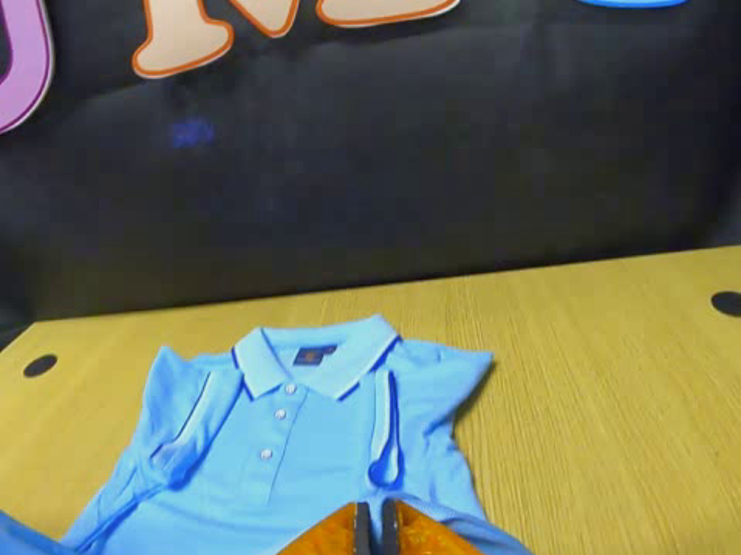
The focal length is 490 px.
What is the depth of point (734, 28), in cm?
39.8
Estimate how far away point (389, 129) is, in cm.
49.1
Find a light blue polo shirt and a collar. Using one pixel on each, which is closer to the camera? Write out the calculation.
Light blue polo shirt: pixel (291, 425), depth ≈ 39.5 cm
Collar: pixel (367, 336), depth ≈ 48.9 cm
Comparison: 39.5 < 48.9
Closer to the camera: light blue polo shirt
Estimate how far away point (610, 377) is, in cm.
38.2
